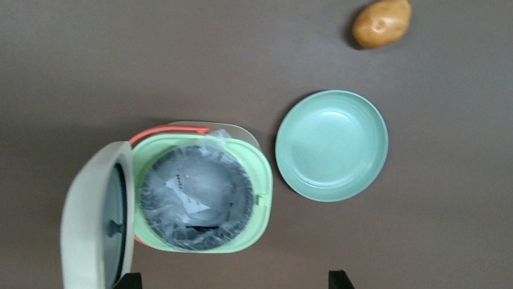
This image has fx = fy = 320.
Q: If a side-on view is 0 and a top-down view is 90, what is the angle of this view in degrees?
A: 77
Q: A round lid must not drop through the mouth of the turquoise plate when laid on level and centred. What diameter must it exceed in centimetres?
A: 18.8
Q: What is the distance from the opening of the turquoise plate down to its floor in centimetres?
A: 1.9
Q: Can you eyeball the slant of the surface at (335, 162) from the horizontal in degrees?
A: 1
